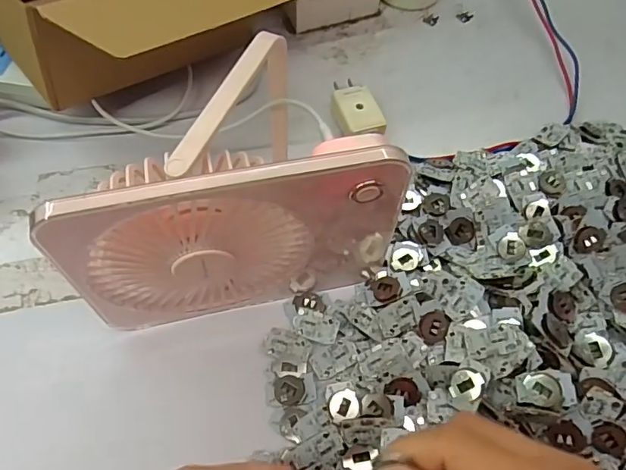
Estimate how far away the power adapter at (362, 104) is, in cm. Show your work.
Opposite edges: (348, 78), (348, 135)
Actual span ~ 4.7 cm
Span in the image = 135 - 78 = 57 px
Focal length ~ 500 px
Distance = focal length * actual span / span in the image = 500 * 4.7 / 57 = 41.2 cm
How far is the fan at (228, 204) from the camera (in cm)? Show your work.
Opposite edges: (117, 329), (367, 134)
Actual span ~ 18.9 cm
Span in the image = sqrt((367 - 117)**2 + (329 - 134)**2) = 317 px
Distance = focal length * actual span / span in the image = 500 * 18.9 / 317 = 29.8 cm
